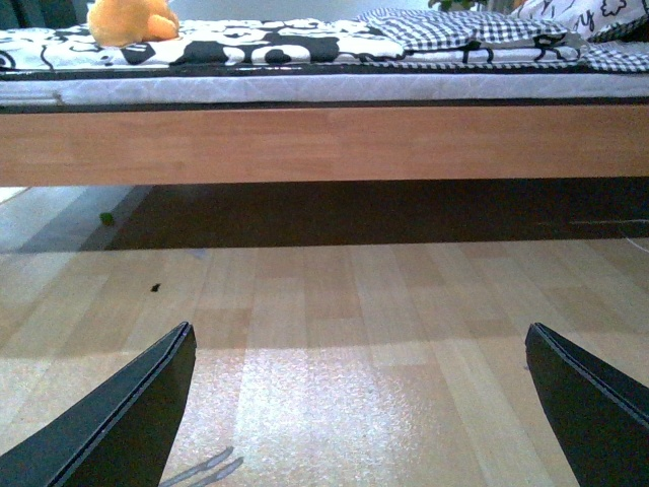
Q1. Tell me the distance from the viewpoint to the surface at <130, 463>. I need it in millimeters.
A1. Somewhere near 74 millimeters.

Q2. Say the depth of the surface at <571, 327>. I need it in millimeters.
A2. Approximately 893 millimeters.

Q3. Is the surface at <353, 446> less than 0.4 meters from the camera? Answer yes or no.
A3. no

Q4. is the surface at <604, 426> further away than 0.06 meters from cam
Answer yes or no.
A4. yes

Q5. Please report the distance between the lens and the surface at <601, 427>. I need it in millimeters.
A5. 78 millimeters from the camera.

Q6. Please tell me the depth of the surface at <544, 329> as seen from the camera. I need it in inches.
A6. 3.8 inches.

